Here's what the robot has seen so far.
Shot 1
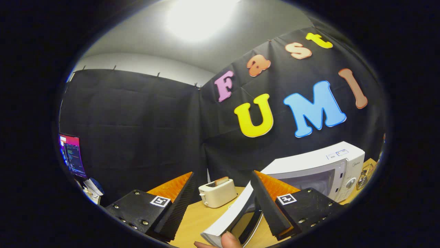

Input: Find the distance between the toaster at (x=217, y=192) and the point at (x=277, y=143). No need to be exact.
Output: 48 centimetres.
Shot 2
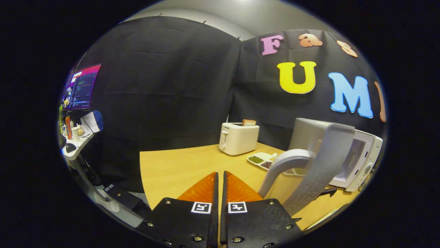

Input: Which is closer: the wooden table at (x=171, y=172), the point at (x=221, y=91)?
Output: The wooden table at (x=171, y=172).
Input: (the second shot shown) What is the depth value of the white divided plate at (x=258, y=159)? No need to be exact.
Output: 48 centimetres.
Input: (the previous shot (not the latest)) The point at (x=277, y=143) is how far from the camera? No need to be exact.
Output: 64 centimetres.
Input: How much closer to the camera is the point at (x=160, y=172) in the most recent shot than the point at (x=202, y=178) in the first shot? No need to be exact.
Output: 64 centimetres.
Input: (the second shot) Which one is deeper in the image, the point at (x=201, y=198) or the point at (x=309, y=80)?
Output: The point at (x=309, y=80).
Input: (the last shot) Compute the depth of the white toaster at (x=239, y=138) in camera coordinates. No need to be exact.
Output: 51 centimetres.
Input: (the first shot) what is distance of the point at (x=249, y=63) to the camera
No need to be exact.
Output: 83 centimetres.
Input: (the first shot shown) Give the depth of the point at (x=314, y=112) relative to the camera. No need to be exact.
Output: 47 centimetres.
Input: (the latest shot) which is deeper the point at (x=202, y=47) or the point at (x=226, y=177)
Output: The point at (x=202, y=47).
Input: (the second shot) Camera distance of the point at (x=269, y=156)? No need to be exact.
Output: 51 centimetres.
